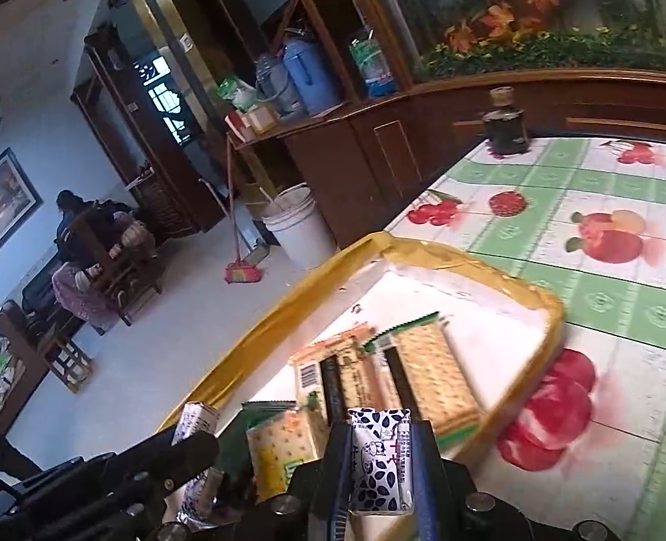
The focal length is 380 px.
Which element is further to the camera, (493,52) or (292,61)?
(292,61)

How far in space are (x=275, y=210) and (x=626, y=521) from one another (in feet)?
6.649

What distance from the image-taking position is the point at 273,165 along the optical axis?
6.779 feet

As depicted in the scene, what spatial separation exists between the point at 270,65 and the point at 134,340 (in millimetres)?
2119

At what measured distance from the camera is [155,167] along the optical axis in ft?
11.167

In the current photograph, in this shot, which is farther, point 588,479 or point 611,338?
point 611,338

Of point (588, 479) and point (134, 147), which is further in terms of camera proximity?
point (134, 147)

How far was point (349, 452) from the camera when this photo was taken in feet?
0.329

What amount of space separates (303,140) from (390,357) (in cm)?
147.7

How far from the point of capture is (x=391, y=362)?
0.241 meters

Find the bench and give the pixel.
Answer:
(643, 306)

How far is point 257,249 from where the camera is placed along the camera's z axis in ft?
8.240

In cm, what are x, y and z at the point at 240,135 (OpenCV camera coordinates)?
(-49.6, -72.6, 188.0)

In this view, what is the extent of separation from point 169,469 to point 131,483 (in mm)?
23

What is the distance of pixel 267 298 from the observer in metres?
2.030

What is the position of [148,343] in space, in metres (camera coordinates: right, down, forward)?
(-1.302, 0.452, 2.381)

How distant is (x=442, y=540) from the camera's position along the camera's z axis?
61 mm

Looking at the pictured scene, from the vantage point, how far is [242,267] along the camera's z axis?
7.592ft

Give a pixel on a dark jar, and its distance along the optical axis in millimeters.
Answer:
[504, 125], 452 millimeters
